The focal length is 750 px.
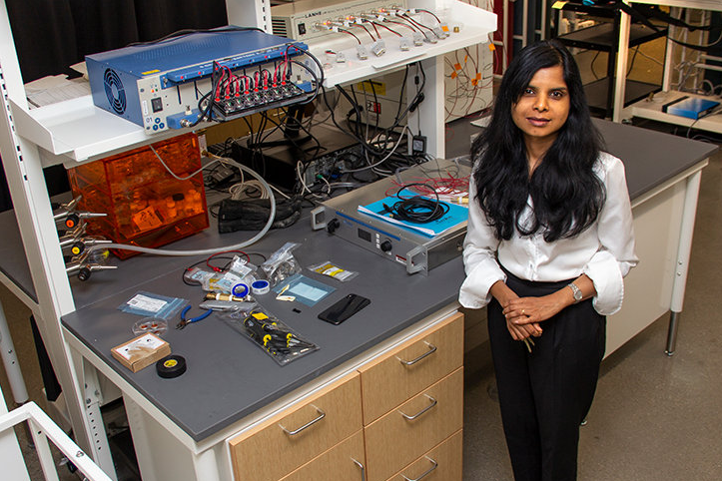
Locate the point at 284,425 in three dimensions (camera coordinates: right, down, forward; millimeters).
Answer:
(-152, 368, 1492)

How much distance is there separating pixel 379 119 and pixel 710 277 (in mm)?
1662

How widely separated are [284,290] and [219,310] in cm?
16

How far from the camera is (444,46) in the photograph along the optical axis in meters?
2.20

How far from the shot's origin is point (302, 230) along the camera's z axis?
2134mm

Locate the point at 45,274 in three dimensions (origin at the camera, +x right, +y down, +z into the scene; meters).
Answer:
(-0.71, 0.08, 1.73)

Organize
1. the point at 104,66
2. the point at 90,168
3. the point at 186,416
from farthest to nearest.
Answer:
the point at 90,168 → the point at 104,66 → the point at 186,416

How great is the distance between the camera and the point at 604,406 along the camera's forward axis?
8.29 feet

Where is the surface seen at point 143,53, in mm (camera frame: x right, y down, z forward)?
(-497, -427, 1752)

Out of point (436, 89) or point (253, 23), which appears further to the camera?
point (436, 89)

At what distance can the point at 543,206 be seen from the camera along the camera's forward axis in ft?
5.30

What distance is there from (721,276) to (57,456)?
8.88ft

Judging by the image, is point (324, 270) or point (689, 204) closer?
point (324, 270)

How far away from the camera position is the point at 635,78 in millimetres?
5774

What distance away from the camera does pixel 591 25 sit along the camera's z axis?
16.7ft

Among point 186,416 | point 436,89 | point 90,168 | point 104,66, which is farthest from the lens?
point 436,89

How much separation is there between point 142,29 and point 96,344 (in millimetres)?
2078

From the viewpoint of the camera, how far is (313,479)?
1.60 metres

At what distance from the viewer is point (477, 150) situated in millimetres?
1739

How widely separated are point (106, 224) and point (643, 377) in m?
1.88

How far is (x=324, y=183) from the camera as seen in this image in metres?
2.39

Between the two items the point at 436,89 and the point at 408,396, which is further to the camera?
the point at 436,89

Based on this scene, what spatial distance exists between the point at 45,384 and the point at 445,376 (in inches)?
49.9
